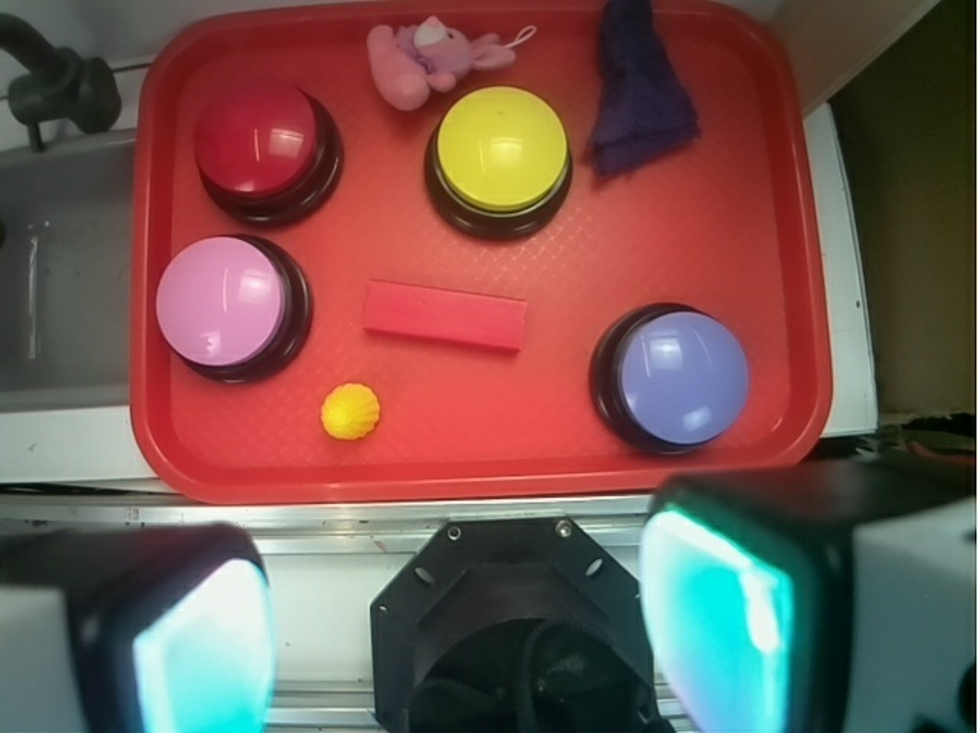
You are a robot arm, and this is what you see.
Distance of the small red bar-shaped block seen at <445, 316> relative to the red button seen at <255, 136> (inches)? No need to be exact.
6
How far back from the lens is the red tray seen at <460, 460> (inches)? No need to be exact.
12
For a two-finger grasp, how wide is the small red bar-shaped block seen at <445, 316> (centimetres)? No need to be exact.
3
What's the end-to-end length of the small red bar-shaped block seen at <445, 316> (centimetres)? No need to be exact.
9
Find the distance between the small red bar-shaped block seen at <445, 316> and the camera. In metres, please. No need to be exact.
0.28
